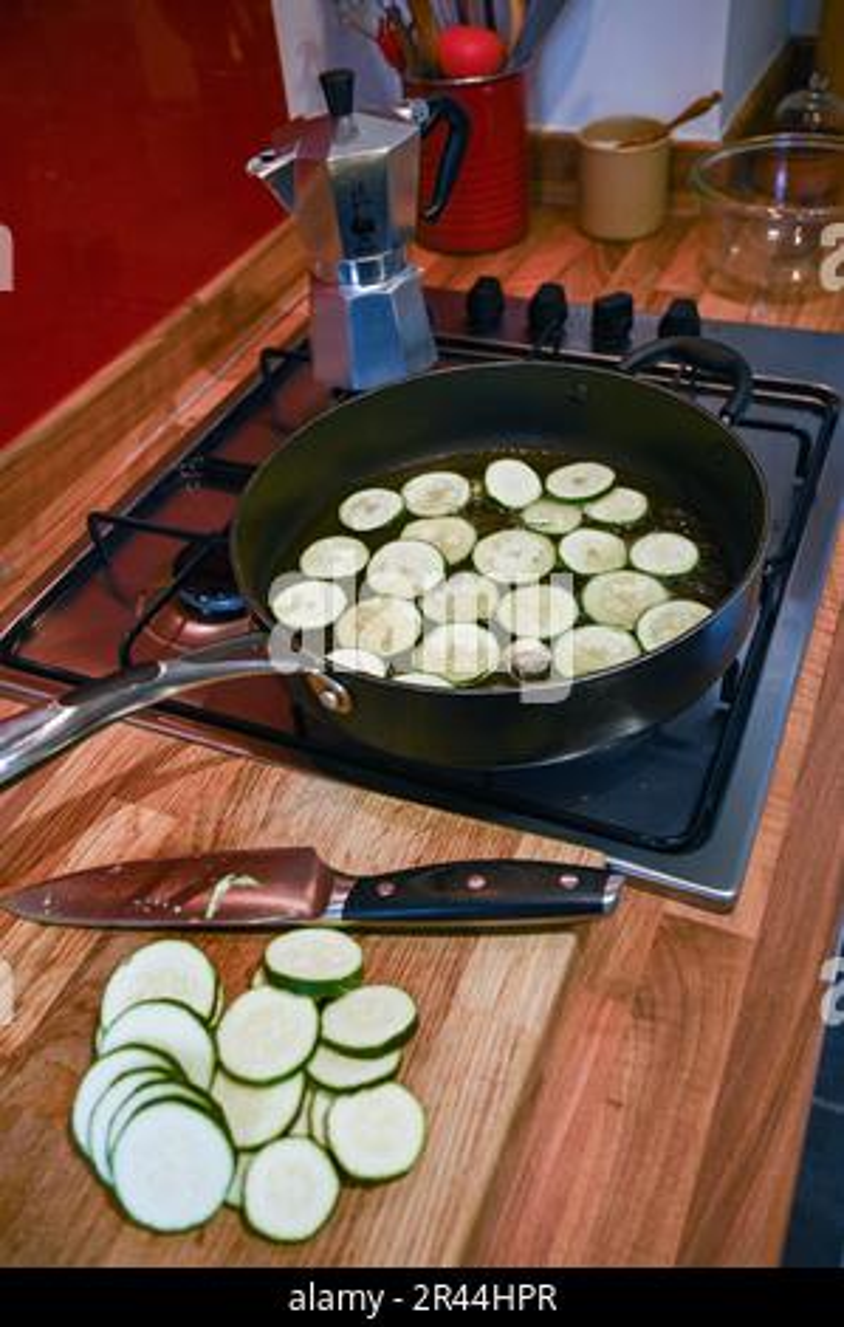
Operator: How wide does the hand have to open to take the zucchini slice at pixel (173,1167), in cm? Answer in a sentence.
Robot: The estimated width of the zucchini slice at pixel (173,1167) is 5.4 cm.
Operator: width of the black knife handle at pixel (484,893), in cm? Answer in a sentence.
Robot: The estimated width of the black knife handle at pixel (484,893) is 2.8 cm.
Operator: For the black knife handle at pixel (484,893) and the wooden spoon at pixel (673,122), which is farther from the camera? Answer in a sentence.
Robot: From the camera's viewpoint, the farther of the black knife handle at pixel (484,893) and the wooden spoon at pixel (673,122) is the wooden spoon.
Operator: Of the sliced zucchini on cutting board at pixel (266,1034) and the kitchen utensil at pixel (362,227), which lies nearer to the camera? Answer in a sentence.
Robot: Weighing the sliced zucchini on cutting board at pixel (266,1034) against the kitchen utensil at pixel (362,227) for camera distance, the nearer is the sliced zucchini on cutting board.
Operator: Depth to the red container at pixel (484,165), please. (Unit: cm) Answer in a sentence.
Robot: The red container at pixel (484,165) sits 125.6 cm from the camera.
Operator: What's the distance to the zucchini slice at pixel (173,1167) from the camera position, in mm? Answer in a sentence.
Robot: From the viewpoint of this photo, the zucchini slice at pixel (173,1167) is 703 mm away.
